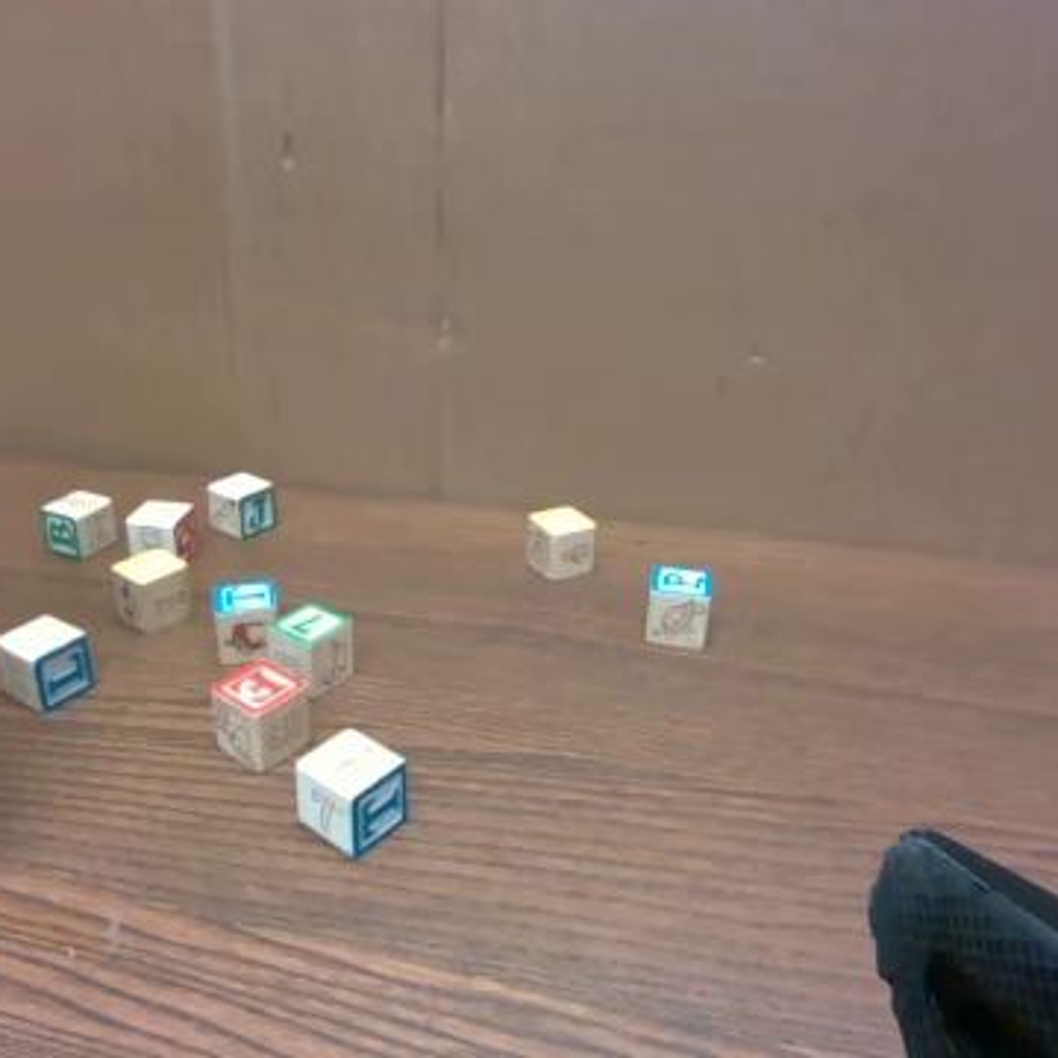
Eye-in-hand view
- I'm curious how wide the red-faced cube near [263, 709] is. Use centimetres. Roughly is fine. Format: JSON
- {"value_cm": 4}
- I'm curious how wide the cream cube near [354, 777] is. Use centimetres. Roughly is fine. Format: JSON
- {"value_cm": 5}
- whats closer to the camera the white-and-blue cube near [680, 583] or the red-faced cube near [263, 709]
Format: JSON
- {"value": "red-faced cube"}
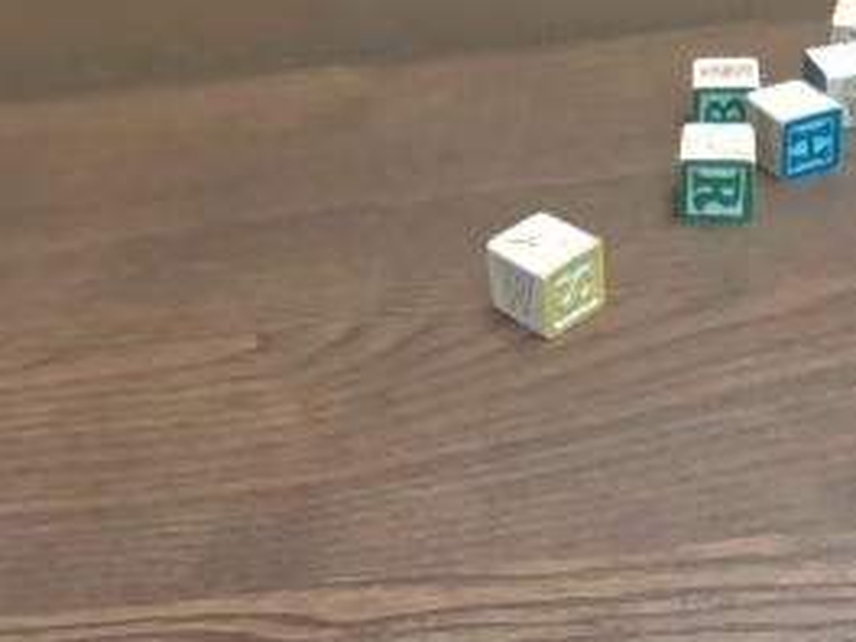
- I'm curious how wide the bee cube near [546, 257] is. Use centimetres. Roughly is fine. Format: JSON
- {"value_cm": 4}
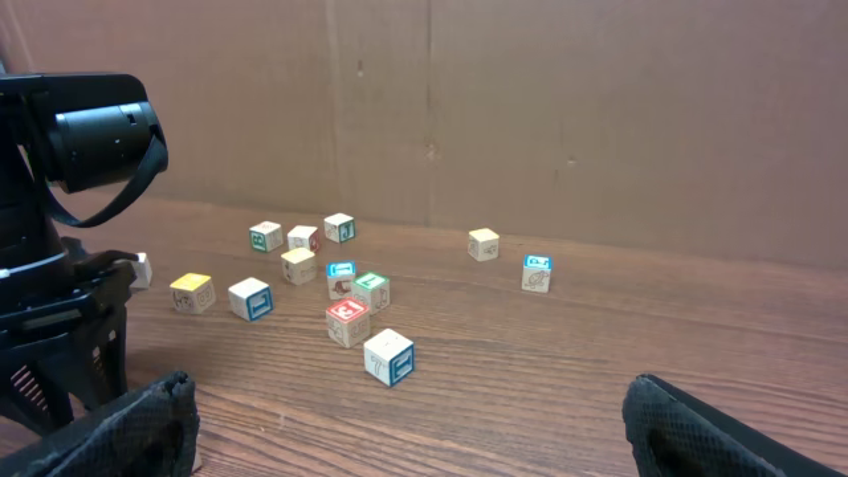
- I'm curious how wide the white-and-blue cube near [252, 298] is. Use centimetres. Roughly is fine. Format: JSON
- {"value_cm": 4}
